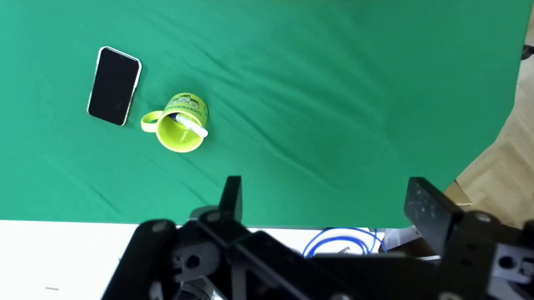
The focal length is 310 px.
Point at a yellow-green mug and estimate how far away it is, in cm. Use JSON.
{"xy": [178, 138], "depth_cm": 60.2}
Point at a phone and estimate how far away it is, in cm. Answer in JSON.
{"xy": [117, 71], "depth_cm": 58.1}
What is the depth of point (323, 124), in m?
0.679
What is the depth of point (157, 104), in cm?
62.6
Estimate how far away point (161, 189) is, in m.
0.740
